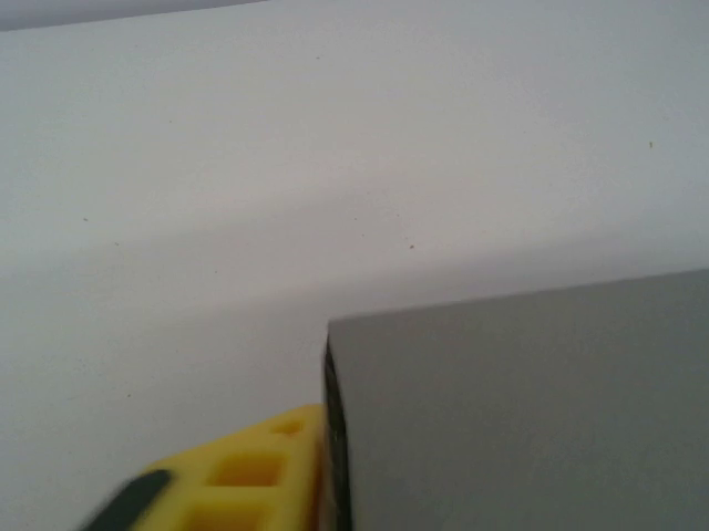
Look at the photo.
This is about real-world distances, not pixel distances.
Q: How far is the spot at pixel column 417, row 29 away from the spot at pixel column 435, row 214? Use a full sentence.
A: The real-world distance between the spot at pixel column 417, row 29 and the spot at pixel column 435, row 214 is approximately 20.6 centimeters.
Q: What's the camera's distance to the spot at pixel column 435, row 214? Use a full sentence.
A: The distance between the lens and the spot at pixel column 435, row 214 is 21.9 centimeters.
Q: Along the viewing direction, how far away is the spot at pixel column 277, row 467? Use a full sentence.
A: The spot at pixel column 277, row 467 is at a depth of 7.2 centimeters.
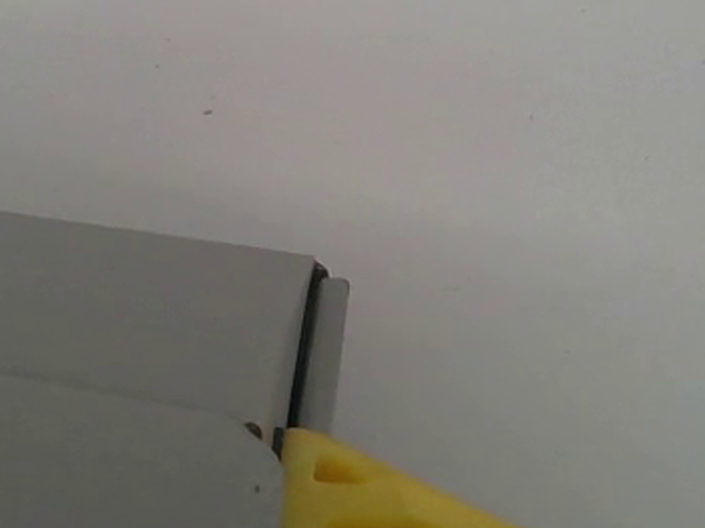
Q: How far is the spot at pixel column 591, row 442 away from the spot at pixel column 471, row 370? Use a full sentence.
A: The real-world distance between the spot at pixel column 591, row 442 and the spot at pixel column 471, row 370 is approximately 3.0 centimeters.
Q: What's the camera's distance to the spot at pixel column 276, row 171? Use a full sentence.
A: The distance between the lens and the spot at pixel column 276, row 171 is 21.4 centimeters.
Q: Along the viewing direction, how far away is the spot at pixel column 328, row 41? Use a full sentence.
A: The spot at pixel column 328, row 41 is at a depth of 23.7 centimeters.
